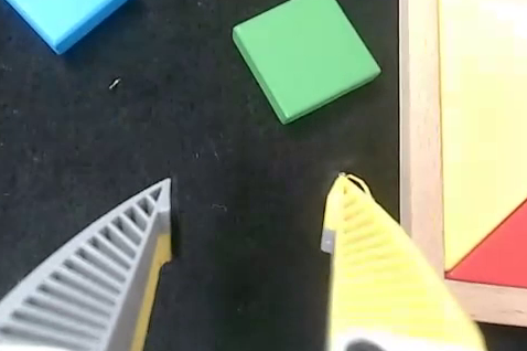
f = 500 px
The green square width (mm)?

Roughly 36 mm

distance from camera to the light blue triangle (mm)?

Roughly 164 mm

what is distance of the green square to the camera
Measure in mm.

Roughly 159 mm

